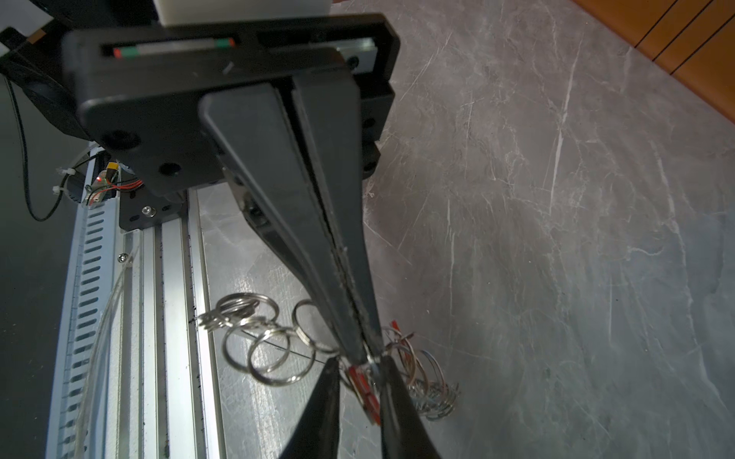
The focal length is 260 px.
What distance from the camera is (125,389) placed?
228mm

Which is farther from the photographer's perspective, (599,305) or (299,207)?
(599,305)

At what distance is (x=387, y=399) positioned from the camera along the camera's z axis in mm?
72

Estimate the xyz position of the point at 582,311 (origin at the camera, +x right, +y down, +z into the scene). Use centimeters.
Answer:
(21.9, 8.3, 25.2)

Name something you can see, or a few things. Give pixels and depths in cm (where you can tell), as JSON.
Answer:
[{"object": "keyring", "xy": [234, 304]}, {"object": "orange-red key tag", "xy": [364, 391]}, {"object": "grey marble table", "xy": [557, 238], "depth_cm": 28.4}]

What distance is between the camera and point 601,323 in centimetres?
24.7

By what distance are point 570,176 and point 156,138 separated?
0.404m

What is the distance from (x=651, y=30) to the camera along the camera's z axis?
0.433 m

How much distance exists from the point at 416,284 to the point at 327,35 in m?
0.224

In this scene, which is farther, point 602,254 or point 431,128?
point 431,128

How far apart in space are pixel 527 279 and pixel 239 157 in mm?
294

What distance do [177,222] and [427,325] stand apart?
0.969 ft

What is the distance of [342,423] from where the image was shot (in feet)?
0.708

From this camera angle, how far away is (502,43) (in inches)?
17.11

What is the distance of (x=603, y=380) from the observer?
0.746ft

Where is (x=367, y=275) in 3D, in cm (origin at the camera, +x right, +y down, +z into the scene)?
(0.2, 1.5, 7.4)

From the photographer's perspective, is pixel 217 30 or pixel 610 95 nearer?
pixel 217 30

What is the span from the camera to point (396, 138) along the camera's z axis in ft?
1.140
